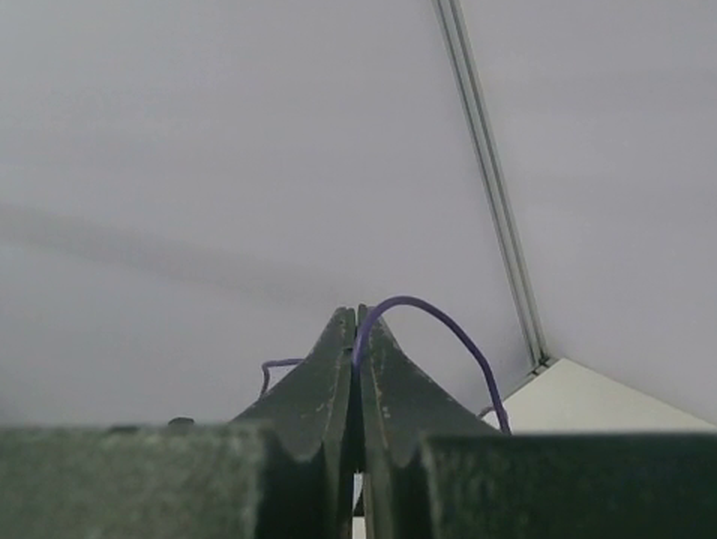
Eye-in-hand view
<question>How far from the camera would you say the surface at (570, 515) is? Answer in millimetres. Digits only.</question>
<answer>31</answer>
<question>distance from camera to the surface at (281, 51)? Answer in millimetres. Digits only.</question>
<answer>844</answer>
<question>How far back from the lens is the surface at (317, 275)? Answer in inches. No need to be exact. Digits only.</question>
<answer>38</answer>
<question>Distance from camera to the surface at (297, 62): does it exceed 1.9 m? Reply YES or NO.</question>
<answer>NO.</answer>
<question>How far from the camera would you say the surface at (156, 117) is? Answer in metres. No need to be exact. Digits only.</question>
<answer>0.79</answer>
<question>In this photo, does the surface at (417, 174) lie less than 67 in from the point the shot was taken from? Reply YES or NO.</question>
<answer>YES.</answer>
